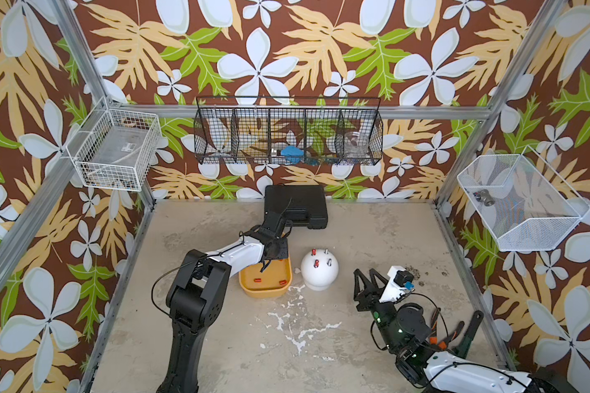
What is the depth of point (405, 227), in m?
1.148
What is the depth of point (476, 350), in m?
0.865
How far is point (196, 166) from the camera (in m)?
1.137
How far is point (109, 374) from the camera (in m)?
0.828
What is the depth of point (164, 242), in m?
1.102
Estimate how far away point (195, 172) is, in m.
1.162
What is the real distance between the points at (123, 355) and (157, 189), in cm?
64.3
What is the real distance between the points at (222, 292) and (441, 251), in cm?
85.4
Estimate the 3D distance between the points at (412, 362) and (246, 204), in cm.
81.2
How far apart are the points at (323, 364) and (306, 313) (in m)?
0.152
